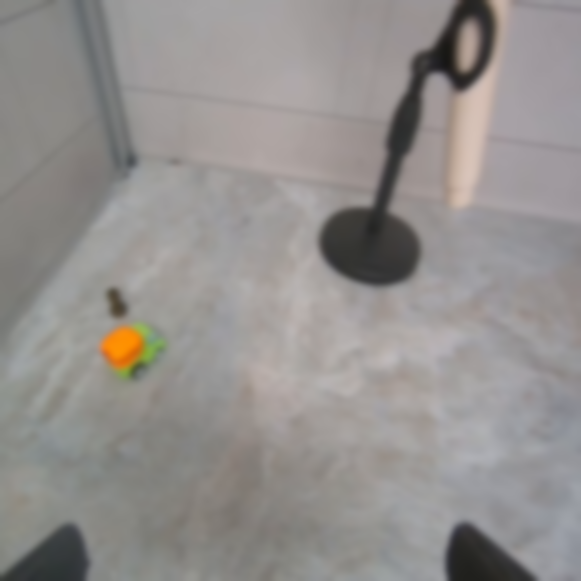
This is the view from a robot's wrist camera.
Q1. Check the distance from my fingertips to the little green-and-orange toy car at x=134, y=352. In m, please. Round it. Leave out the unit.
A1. 0.24

